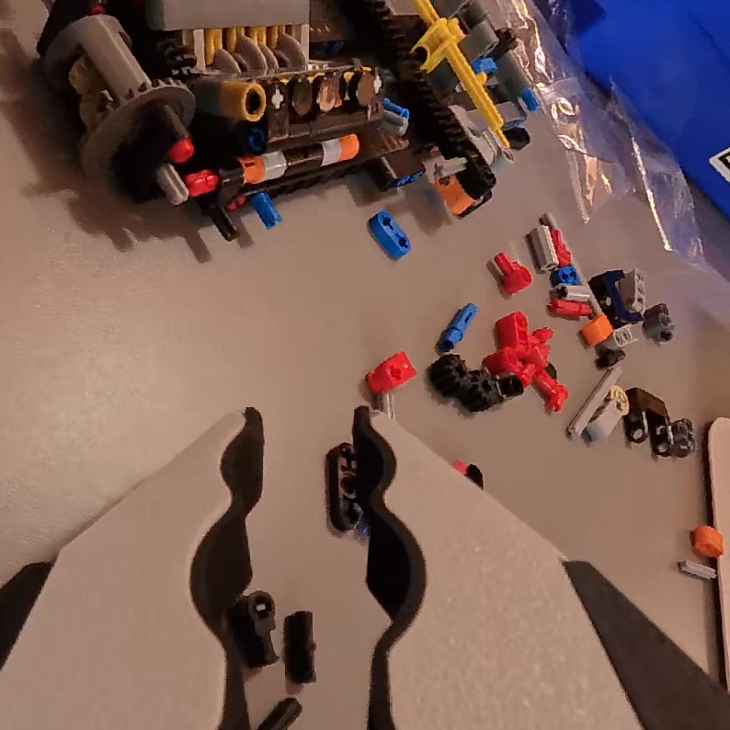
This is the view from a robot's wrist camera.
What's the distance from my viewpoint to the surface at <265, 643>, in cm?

14.8 cm

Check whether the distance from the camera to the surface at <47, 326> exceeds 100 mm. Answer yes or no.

yes

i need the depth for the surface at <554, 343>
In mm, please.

297 mm

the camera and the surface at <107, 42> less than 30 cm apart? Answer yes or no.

yes

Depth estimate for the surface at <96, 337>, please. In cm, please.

16.0 cm

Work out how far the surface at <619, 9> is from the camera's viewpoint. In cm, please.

38.6 cm

